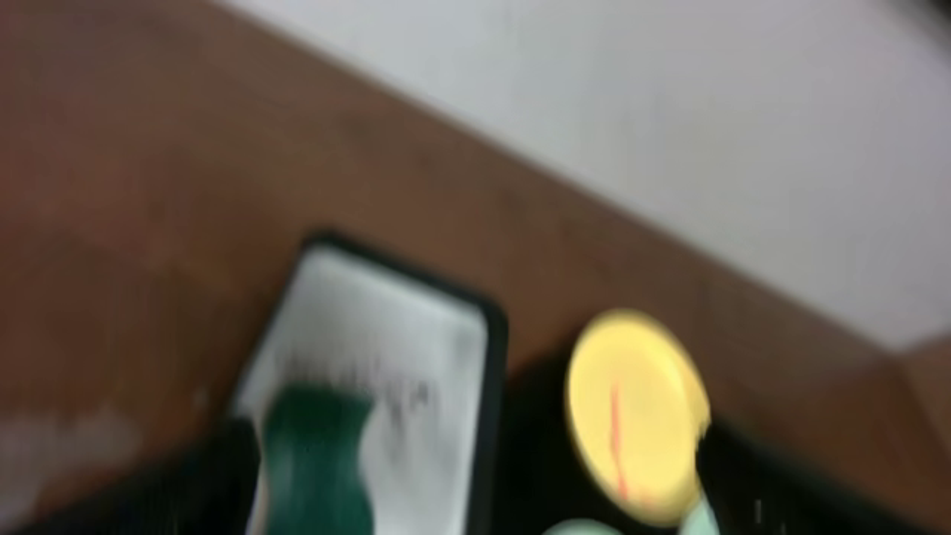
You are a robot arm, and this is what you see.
To grasp the yellow plate at (639, 406), the jaws have to slide right.
Ignoring sideways offset, the yellow plate at (639, 406) is ahead of the fingertips along the tool axis by 308 mm.
